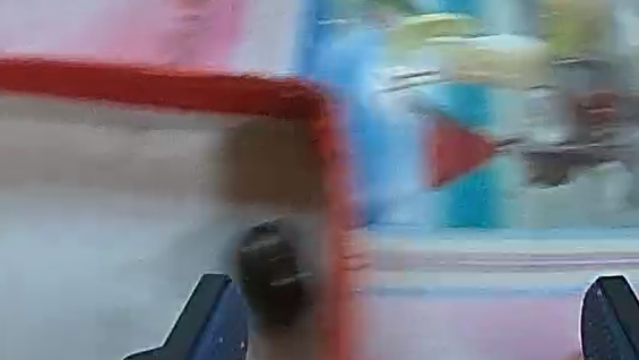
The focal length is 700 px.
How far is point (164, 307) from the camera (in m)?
0.181
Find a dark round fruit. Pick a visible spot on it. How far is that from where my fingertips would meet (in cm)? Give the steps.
Where the fingertips would meet: pixel (413, 288), depth ≈ 13.1 cm
Dark round fruit: pixel (267, 263), depth ≈ 17.4 cm
Forward = object depth - fingertip depth = 17.4 - 13.1 = 4.3 cm
Right of the fingertips ≈ -3.8 cm
Down from the fingertips ≈ 0.6 cm
Straight-line distance = sqrt(forward^2 + right^2 + down^2) = sqrt(4.3^2 + (-3.8)^2 + 0.6^2) = 5.8 cm
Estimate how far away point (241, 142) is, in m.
0.213
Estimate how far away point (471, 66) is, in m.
0.245
